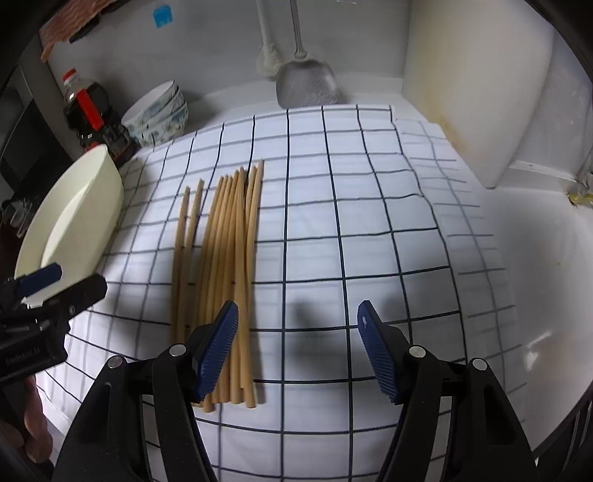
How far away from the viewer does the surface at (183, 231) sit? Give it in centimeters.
Looks like 22.0 cm.

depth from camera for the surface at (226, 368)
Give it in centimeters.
It's roughly 14.8 cm from the lens.

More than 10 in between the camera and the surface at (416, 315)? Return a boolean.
false

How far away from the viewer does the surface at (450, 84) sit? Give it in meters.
Looks like 0.195 m.

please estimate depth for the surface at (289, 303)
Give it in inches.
It's 6.8 in away.

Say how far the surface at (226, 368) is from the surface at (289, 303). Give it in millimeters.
The distance is about 71 mm.

